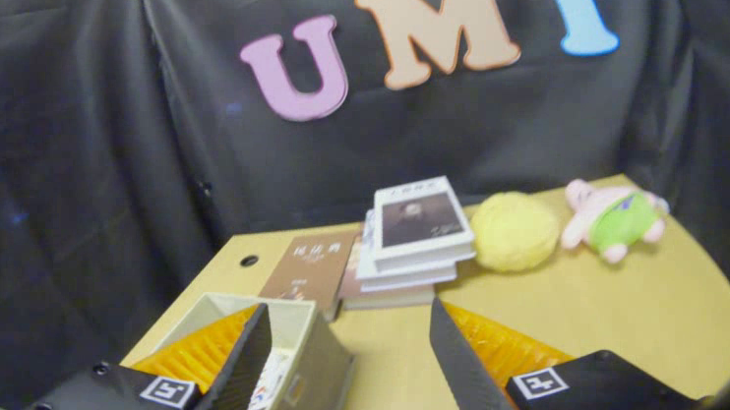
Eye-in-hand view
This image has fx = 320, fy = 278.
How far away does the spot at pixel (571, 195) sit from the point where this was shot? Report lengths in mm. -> roughly 621 millimetres
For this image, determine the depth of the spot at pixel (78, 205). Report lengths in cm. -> roughly 63.5 centimetres
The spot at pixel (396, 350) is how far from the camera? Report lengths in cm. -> roughly 45.6 centimetres
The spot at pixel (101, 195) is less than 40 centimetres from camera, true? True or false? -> false
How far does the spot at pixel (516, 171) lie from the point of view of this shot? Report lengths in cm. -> roughly 81.9 centimetres
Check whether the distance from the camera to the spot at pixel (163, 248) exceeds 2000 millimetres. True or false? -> false
